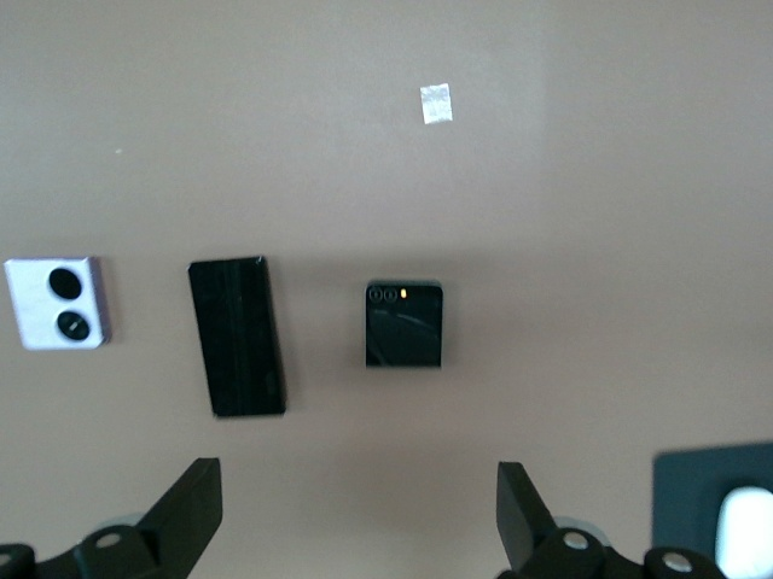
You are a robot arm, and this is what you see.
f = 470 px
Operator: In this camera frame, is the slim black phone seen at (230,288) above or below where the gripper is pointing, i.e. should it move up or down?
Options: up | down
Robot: up
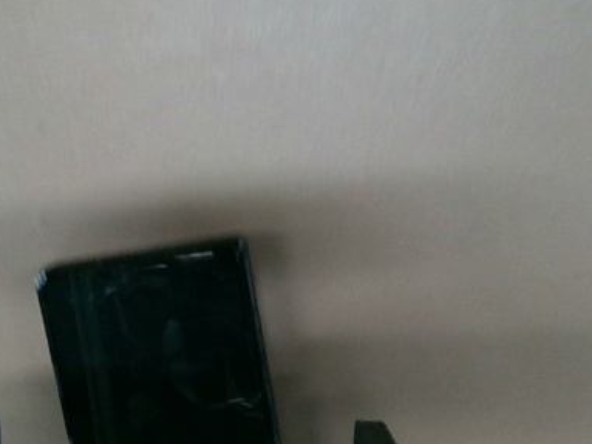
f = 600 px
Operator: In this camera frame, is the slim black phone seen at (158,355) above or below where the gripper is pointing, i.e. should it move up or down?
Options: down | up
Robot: up
